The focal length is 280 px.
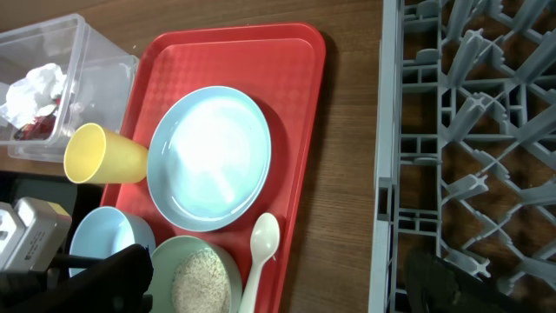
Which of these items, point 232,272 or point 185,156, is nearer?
point 232,272

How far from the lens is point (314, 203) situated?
12.15 inches

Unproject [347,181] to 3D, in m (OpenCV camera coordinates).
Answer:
(0.077, 0.027, 0.300)

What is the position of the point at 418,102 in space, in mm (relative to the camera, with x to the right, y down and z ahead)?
(147, -55, 287)

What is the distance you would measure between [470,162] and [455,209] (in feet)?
0.149

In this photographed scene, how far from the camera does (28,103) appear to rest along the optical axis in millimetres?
491

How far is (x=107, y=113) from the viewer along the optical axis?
1.401 ft

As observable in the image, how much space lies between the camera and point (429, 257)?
81 mm

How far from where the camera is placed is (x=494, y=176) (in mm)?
247

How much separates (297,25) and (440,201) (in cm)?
25.3

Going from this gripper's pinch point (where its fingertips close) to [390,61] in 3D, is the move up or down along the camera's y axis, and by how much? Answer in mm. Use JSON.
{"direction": "up", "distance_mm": 104}

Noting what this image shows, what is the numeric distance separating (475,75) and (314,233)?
22.0cm

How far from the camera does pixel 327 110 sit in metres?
0.325

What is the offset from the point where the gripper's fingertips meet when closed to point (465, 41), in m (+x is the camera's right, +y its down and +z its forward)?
(0.138, -0.118, 0.107)

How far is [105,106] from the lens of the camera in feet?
1.385

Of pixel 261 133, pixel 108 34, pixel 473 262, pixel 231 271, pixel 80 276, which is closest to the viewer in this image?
pixel 80 276

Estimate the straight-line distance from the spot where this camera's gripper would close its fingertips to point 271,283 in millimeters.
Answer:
234

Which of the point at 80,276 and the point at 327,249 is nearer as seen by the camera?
the point at 80,276

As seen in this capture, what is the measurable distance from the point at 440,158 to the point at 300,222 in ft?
0.497

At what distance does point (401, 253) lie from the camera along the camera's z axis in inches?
10.45

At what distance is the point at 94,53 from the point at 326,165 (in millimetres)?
357

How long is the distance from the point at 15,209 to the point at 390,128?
26.2cm

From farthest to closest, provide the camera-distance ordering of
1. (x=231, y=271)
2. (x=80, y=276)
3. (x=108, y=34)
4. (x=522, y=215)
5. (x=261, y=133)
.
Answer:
(x=108, y=34)
(x=261, y=133)
(x=231, y=271)
(x=522, y=215)
(x=80, y=276)

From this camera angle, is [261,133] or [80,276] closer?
[80,276]

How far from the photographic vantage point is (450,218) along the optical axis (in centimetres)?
25.3

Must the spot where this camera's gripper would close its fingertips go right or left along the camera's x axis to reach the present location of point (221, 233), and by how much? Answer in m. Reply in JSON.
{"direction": "left", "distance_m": 0.065}

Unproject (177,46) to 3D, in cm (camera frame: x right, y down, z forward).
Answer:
(-15.2, -17.1, 43.9)
